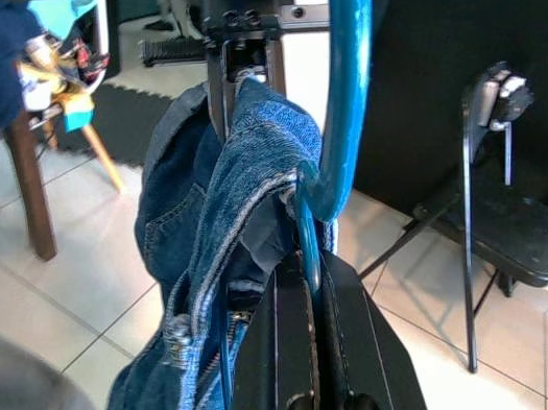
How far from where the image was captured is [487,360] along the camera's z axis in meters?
1.18

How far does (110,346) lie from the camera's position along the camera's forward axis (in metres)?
1.02

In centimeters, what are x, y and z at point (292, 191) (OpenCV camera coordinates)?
(0.5, -0.3, 10.4)

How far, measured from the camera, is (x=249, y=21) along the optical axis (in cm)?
18.3

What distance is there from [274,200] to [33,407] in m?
0.38

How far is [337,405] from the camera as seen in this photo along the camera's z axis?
0.07m

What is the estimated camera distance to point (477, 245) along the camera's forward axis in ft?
3.30

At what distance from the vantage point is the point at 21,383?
0.36 meters

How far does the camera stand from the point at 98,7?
1.02 metres

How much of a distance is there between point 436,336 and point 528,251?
364 millimetres

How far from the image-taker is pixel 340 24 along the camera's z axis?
6.1 cm

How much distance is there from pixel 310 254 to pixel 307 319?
16mm

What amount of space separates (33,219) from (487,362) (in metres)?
1.29

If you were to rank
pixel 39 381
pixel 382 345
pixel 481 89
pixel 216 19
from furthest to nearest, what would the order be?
pixel 481 89 > pixel 39 381 > pixel 216 19 > pixel 382 345

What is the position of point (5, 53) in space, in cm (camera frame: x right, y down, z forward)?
(-48.4, -27.3, 75.8)

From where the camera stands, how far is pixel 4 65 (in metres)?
0.77

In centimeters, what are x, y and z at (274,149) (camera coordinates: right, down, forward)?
(0.0, -1.6, 11.9)

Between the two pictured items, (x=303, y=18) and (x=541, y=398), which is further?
(x=541, y=398)

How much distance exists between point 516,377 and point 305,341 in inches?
53.13

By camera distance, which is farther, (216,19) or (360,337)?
(216,19)

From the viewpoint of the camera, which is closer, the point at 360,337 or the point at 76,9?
the point at 360,337

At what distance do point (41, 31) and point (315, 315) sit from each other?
3.159ft

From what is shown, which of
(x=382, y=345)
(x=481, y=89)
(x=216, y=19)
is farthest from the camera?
(x=481, y=89)
